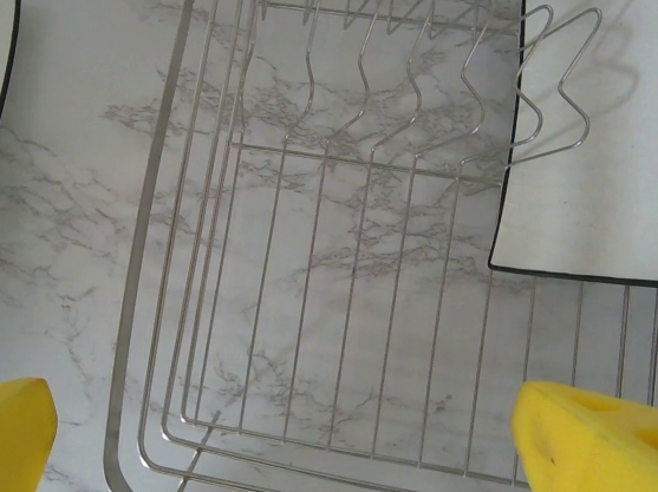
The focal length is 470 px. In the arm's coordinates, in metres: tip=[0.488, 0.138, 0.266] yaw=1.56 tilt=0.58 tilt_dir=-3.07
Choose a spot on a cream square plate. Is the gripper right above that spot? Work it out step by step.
Cream square plate: at (582, 174)
Going straight down, the gripper lands at: (302, 325)
Error right in the picture ≈ 0.162 m
Error up in the picture ≈ 0.090 m
Picture right, in the arm's axes = (cos(yaw), sin(yaw)) = (cos(1.56), sin(1.56)) = (0.011, 1.000)
Picture up, in the arm's axes = (-sin(yaw), cos(yaw)) = (-1.000, 0.011)
Move = error right · picture right + error up · picture up = 0.162 · (0.011, 1.000) + 0.090 · (-1.000, 0.011) = (-0.088, 0.163) m
Target = tip + move = (0.488, 0.138) + (-0.088, 0.163) = (0.400, 0.301) m
Distance to move = √((-0.088)² + 0.163²) = 0.185 m
Lined up (within 0.02 m)? 0.185 ≥ 0.02, so no
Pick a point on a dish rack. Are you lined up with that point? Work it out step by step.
Dish rack: at (156, 292)
Going straight down, the gripper lands at: (302, 325)
Error right in the picture ≈ -0.109 m
Error up in the picture ≈ 0.024 m
Picture right, in the arm's axes = (cos(yaw), sin(yaw)) = (cos(1.56), sin(1.56)) = (0.011, 1.000)
Picture up, in the arm's axes = (-sin(yaw), cos(yaw)) = (-1.000, 0.011)
Move = error right · picture right + error up · picture up = -0.109 · (0.011, 1.000) + 0.024 · (-1.000, 0.011) = (-0.025, -0.109) m
Target = tip + move = (0.488, 0.138) + (-0.025, -0.109) = (0.463, 0.029) m
Distance to move = √((-0.025)² + (-0.109)²) = 0.112 m
Lined up (within 0.02 m)? 0.112 ≥ 0.02, so no
